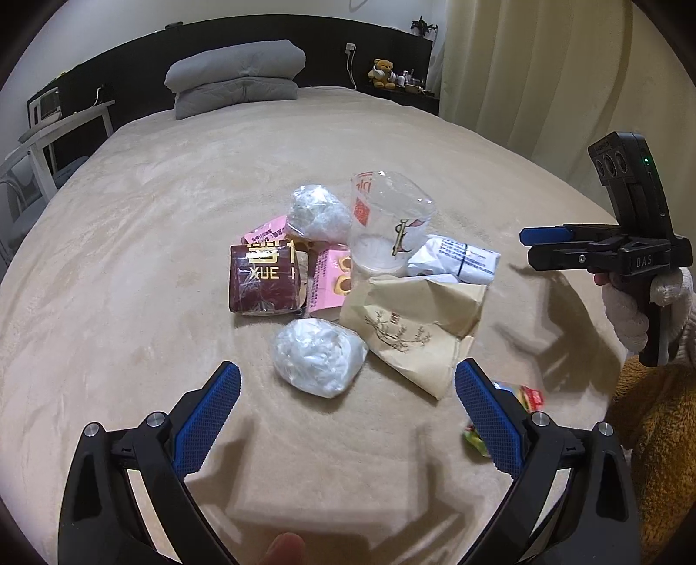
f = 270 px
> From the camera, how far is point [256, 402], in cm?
The depth is 14.5 centimetres.
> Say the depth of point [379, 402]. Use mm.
Depth: 156 millimetres.
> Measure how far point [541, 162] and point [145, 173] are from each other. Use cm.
roughly 166.9 centimetres
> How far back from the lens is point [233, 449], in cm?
It's about 12.2 centimetres away.
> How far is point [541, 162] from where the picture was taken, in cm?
That's 106.7 centimetres.
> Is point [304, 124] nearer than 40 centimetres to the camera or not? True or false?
False.
